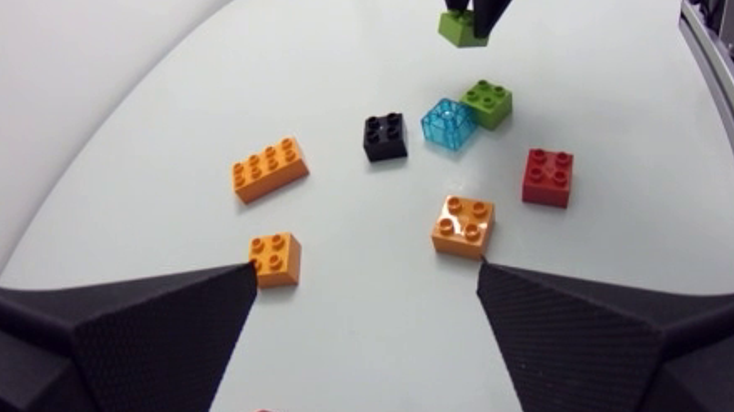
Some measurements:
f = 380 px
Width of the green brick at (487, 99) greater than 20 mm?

Yep

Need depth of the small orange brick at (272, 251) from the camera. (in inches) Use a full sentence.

The distance between the lens and the small orange brick at (272, 251) is 9.7 in.

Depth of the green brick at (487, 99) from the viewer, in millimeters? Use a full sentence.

Measured from the camera, the green brick at (487, 99) is 278 mm away.

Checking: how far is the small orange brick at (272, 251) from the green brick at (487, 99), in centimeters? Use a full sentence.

Measured point to point, the small orange brick at (272, 251) and the green brick at (487, 99) are 19.4 cm apart.

